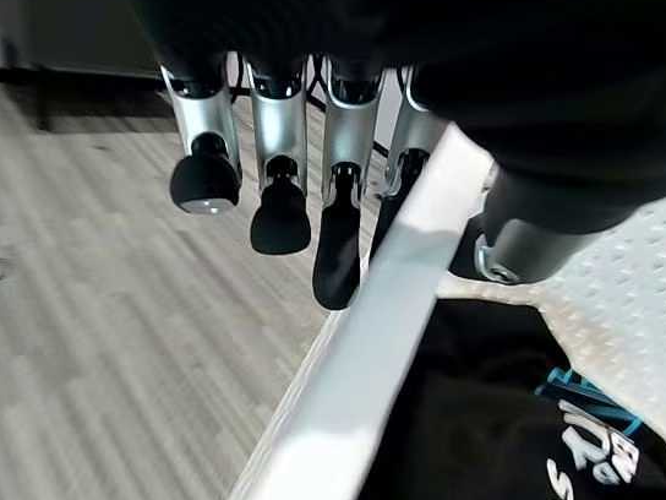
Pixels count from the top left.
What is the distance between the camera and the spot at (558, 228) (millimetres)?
81 mm
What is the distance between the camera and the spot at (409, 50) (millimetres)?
65 mm
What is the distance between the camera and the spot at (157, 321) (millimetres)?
946 mm
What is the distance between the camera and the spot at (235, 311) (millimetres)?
1073 mm
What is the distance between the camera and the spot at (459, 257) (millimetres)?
106 mm
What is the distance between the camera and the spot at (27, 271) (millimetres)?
916 mm
